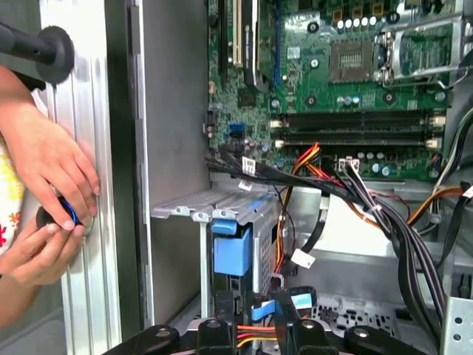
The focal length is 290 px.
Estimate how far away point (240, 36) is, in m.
0.312
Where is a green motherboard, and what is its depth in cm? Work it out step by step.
Pixel: (306, 72)
Edges: (209, 84), (449, 90)
Size in pixels = √((449 - 209)² + (90 - 84)²) = 240 px
Real size ≈ 23.9 cm
Depth = focal length · real size / size in pixels = 290 · 23.9 / 240 = 28.9 cm
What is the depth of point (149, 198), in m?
0.213
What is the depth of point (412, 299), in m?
0.202
